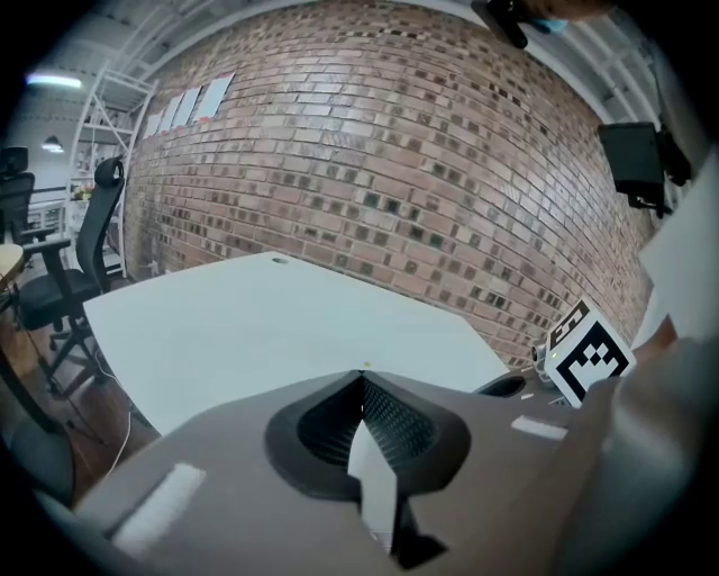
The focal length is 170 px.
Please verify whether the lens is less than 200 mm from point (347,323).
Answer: no
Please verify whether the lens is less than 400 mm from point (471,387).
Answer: yes
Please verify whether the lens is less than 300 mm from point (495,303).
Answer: no
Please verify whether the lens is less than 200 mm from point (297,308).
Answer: no
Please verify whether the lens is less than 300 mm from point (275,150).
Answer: no
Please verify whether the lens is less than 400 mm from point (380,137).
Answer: no
